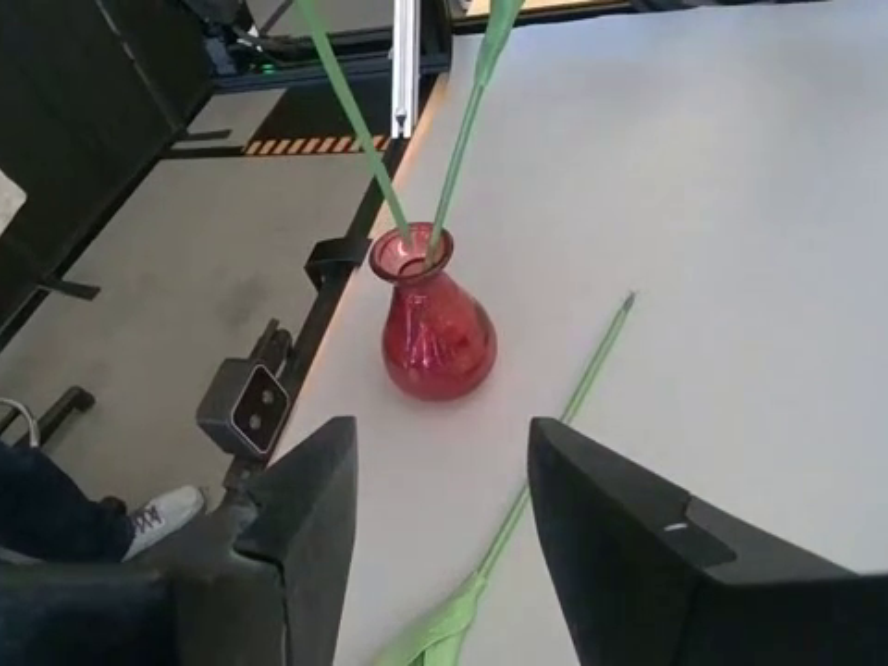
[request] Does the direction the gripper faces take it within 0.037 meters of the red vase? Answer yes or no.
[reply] no
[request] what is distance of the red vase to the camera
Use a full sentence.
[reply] In camera coordinates, the red vase has a depth of 0.333 meters.
